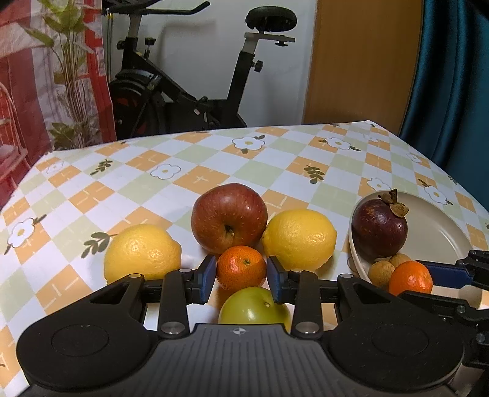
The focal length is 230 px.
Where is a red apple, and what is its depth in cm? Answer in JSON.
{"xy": [229, 215], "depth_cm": 16.8}
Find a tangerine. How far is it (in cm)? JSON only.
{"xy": [411, 274], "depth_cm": 11.7}
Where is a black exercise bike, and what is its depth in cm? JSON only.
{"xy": [141, 112], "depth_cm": 91.7}
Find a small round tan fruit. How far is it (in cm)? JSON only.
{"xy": [381, 272], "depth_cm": 15.5}
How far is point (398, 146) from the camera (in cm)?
42.3
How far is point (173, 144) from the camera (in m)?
0.35
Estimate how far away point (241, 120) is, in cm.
96.6
